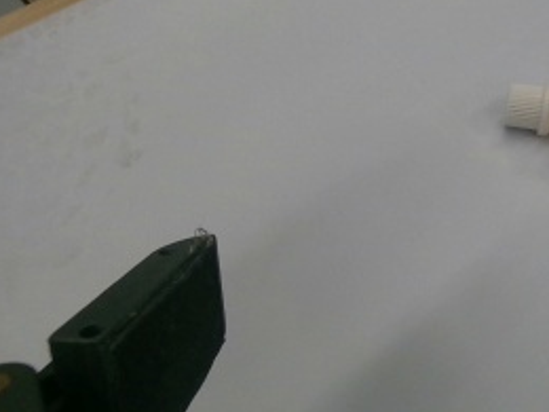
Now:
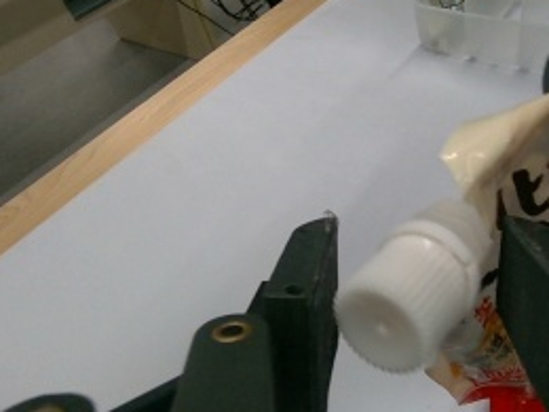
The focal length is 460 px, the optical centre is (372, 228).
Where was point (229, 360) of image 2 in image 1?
on the gripper
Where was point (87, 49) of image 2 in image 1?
out of view
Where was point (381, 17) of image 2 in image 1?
out of view
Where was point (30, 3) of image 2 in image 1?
out of view
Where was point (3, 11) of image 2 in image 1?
out of view
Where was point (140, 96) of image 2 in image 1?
out of view
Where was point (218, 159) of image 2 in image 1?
out of view
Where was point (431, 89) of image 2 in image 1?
out of view
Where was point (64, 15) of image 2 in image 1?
out of view
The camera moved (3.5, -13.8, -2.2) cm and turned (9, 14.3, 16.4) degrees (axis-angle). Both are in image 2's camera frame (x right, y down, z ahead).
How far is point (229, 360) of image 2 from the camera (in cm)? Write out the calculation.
Match in image 1: it moves with the camera, so can't triangulate
Estimated depth ≈ 6.5 cm
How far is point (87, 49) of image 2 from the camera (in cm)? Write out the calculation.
Match in image 1: out of view, so can't triangulate
Estimated depth ≈ 183.8 cm
